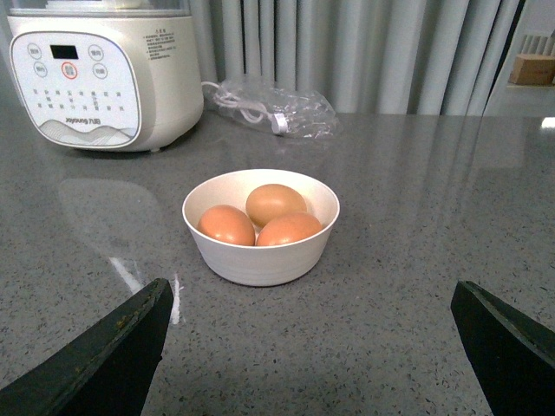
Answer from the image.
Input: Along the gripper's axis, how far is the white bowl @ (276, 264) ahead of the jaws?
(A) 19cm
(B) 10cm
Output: B
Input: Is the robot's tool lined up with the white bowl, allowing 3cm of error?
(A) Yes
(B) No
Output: B
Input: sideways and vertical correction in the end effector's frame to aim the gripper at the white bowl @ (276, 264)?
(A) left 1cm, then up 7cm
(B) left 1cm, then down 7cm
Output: B
